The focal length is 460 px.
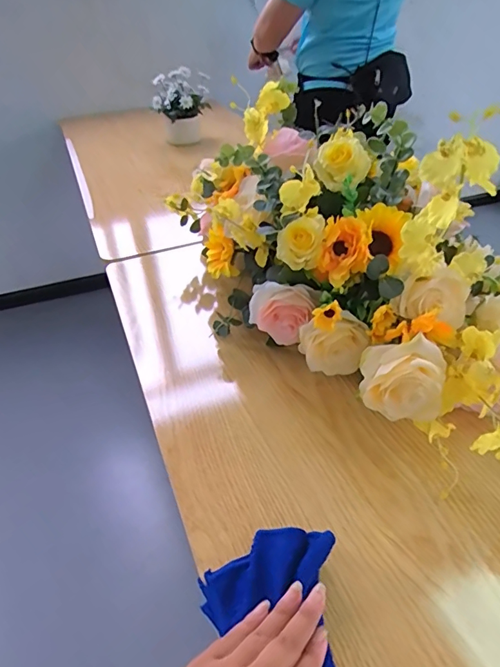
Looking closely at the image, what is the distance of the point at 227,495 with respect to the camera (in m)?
0.442

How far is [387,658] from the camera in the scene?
0.333 m

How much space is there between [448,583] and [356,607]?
0.249 feet

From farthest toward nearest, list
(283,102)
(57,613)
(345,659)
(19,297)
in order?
1. (19,297)
2. (57,613)
3. (283,102)
4. (345,659)

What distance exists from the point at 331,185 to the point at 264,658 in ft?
1.520

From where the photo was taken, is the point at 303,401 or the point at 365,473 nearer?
the point at 365,473

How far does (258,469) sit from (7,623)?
122.7cm

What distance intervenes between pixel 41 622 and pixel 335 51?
1786 millimetres

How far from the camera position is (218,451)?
19.10 inches

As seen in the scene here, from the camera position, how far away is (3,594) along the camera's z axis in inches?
51.39

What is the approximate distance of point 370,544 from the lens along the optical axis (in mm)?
397

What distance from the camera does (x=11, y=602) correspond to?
1295 millimetres

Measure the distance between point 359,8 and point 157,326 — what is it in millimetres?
1458

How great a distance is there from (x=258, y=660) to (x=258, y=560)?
81 mm

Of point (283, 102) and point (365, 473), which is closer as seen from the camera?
point (365, 473)

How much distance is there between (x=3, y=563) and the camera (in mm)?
1362

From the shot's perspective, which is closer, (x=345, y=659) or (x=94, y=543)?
(x=345, y=659)

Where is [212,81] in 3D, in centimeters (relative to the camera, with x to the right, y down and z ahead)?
(-11.1, -74.0, 136.5)

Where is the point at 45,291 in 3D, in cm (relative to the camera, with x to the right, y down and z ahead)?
(-89.3, -18.4, 202.5)

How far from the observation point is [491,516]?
41.3 cm

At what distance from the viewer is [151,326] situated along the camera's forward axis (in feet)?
7.188

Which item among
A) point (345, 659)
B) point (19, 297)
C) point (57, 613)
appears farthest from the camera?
point (19, 297)

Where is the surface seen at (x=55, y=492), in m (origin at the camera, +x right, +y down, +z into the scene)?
(-0.620, 0.505, 1.475)
